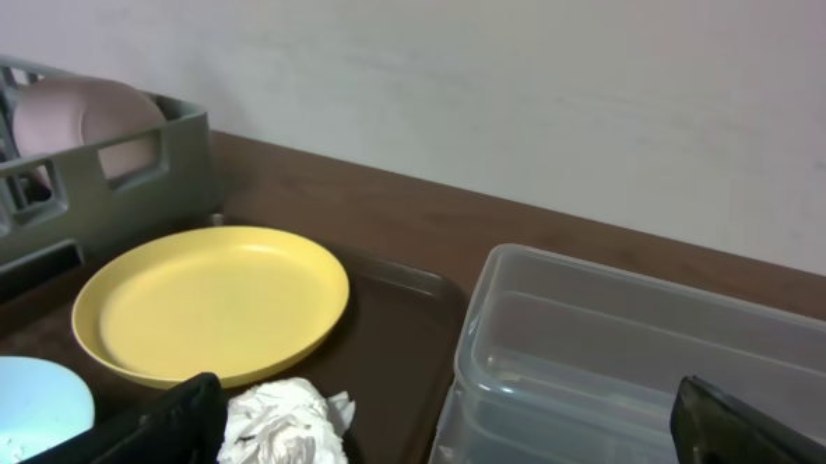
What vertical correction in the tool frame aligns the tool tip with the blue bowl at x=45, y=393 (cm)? The gripper's vertical error to the blue bowl at x=45, y=393, expressed in its own frame, is 8.4 cm down.
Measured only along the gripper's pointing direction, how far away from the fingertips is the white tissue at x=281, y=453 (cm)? Close to 9.1 cm.
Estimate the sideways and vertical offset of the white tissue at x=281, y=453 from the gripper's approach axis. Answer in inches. Go 3.2 in to the left and 4.6 in down.
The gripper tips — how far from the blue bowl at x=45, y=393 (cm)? It measures 23.4 cm.
